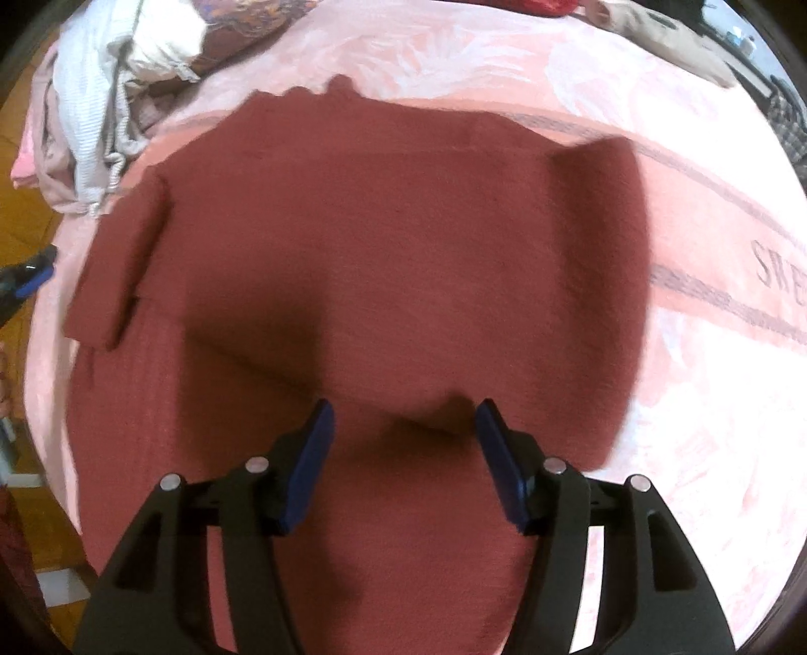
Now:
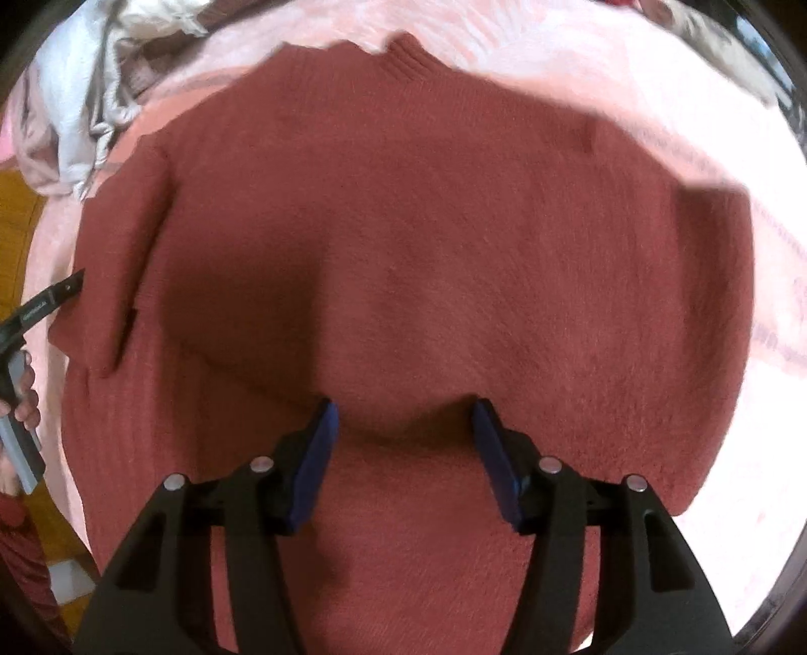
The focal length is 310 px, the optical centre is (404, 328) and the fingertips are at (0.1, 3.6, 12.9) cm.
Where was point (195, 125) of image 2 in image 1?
[189, 157]
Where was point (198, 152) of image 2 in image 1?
[190, 179]
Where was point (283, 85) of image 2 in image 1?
[255, 125]
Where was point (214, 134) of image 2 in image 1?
[202, 164]
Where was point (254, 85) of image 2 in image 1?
[234, 125]
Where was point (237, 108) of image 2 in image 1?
[220, 143]
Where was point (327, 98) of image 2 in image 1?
[282, 133]
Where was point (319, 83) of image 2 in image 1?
[280, 121]
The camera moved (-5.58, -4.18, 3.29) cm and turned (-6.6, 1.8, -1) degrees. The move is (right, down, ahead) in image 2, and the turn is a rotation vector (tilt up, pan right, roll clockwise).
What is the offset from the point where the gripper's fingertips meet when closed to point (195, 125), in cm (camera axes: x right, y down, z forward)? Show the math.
Same point in image 1: (189, 157)
Lens distortion: too large to triangulate
Depth by eye ≈ 15.6 cm
Right of the camera ≈ -16.0 cm
Down from the camera ≈ -15.5 cm
Offset = (right, down, depth) - fingertips = (-16.0, -15.5, 15.6) - (0.1, 3.6, 12.9) = (-16.1, -19.1, 2.7) cm
Is that point where the fingertips would close? no
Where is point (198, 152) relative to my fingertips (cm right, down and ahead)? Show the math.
Same point in image 1: (190, 179)
Lens distortion: too large to triangulate
Depth by eye ≈ 15.1 cm
Right of the camera ≈ -14.1 cm
Down from the camera ≈ -12.1 cm
Offset = (right, down, depth) - fingertips = (-14.1, -12.1, 15.1) - (0.1, 3.6, 12.9) = (-14.2, -15.7, 2.2) cm
Is that point where the fingertips would close? no
